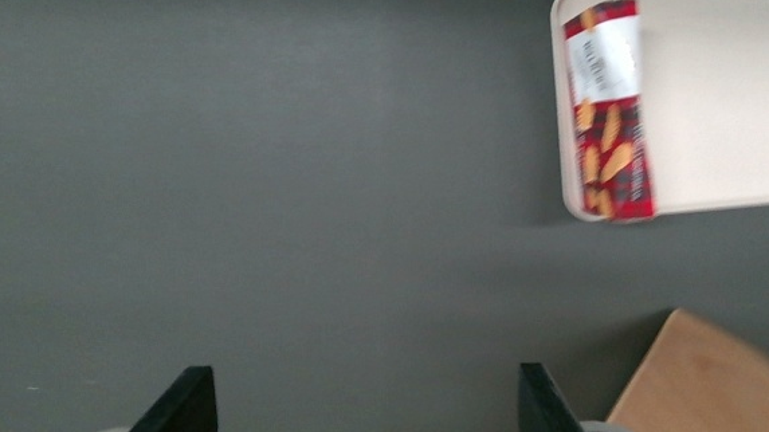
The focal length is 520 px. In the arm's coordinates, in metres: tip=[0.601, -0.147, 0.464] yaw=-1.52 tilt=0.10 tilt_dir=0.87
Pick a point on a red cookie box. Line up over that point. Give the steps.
Red cookie box: at (609, 108)
Spot straight below the gripper: (416, 208)
Gap right in the picture: about 0.197 m
Gap up in the picture: about 0.109 m
Picture right, in the arm's axes = (cos(yaw), sin(yaw)) = (cos(-1.52), sin(-1.52)) = (0.051, -0.999)
Picture up, in the arm's axes = (-sin(yaw), cos(yaw)) = (0.999, 0.051)
Move = gap right * picture right + gap up * picture up = 0.197 * (0.051, -0.999) + 0.109 * (0.999, 0.051) = (0.119, -0.191) m
New position = tip + move = (0.601, -0.147) + (0.119, -0.191) = (0.720, -0.338) m
Length of the move = sqrt(0.119^2 + (-0.191)^2) = 0.225 m
Lined up already (within 0.02 m)? 0.225 >= 0.02, so no
